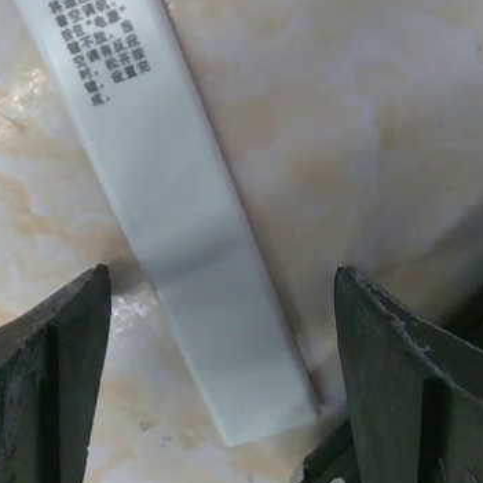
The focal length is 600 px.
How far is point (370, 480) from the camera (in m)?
0.110
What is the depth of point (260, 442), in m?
0.171
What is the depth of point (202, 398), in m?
0.164
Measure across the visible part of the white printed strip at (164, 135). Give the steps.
Actual span ≈ 2.9 cm
Edges: (95, 168), (205, 116)
Span in the image = sqrt((205 - 95)^2 + (168 - 116)^2) = 122 px
